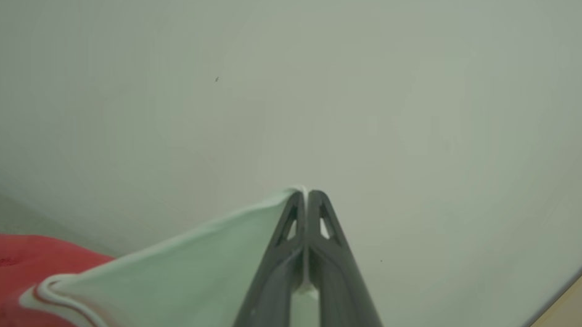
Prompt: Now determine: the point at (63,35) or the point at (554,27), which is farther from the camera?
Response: point at (554,27)

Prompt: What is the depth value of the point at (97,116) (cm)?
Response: 46.8

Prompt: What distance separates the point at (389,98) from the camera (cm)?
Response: 57.2

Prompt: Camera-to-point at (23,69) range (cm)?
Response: 42.4

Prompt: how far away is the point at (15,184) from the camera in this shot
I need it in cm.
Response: 44.8

